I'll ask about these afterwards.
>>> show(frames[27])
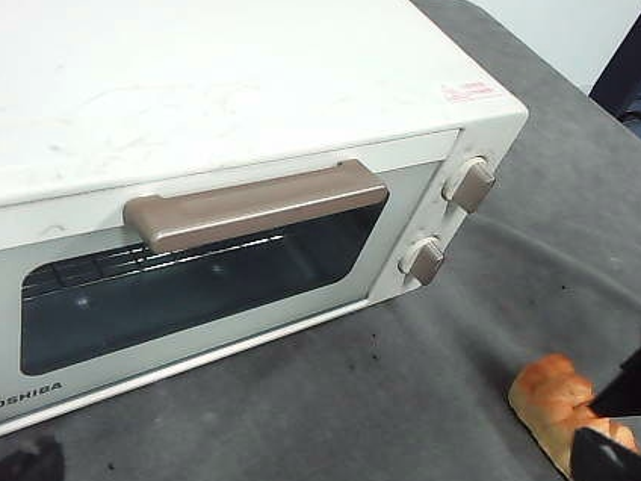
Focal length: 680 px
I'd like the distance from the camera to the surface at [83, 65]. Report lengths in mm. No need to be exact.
324
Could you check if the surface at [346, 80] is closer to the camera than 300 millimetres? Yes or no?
No
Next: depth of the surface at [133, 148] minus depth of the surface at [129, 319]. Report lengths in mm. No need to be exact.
-131
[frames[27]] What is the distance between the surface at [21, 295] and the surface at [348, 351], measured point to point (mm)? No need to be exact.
276
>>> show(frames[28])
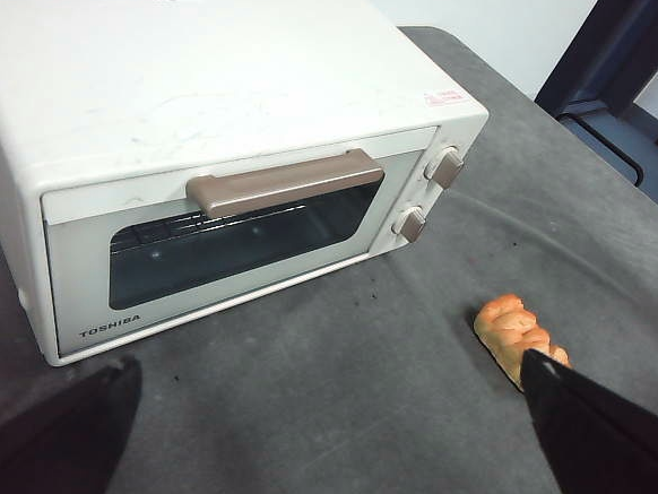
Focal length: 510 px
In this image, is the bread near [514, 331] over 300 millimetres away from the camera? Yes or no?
Yes
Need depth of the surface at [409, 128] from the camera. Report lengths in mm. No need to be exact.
382
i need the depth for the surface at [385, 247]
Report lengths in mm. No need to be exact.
532
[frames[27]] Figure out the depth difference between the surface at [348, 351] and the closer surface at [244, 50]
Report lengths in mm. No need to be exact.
147
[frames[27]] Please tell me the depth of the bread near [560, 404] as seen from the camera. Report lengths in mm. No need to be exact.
489
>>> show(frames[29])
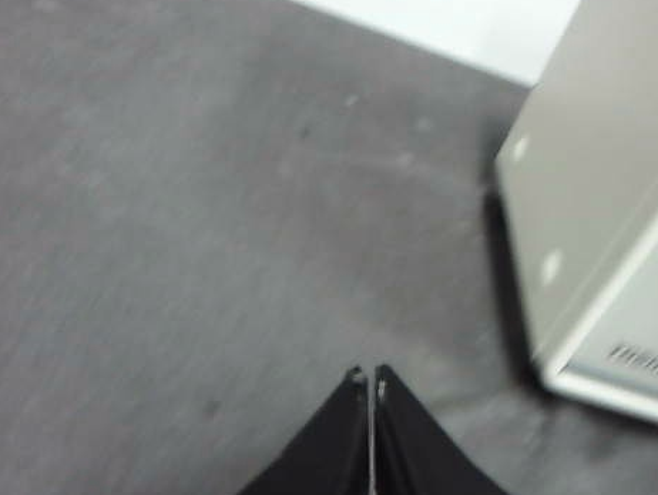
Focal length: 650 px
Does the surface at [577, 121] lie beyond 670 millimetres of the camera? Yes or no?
No
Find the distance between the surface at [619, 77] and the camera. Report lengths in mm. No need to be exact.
298
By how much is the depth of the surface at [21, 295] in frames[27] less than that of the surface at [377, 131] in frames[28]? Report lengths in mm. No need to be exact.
57
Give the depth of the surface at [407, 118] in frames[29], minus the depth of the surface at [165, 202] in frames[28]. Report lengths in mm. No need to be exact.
240
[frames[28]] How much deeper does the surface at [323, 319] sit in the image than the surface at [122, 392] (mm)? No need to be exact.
385
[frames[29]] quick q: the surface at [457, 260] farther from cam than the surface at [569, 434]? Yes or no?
Yes
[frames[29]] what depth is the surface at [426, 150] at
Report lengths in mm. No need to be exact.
499
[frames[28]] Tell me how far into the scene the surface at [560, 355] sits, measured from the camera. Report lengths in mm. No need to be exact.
507
